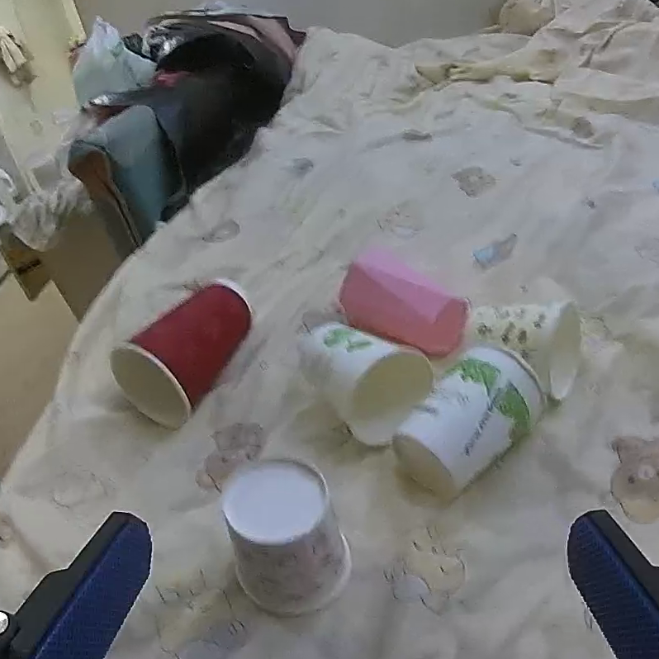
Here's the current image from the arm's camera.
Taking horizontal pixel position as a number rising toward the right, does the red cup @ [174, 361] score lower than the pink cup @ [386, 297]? Yes.
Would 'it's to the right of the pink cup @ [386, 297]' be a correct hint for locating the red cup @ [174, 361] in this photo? No.
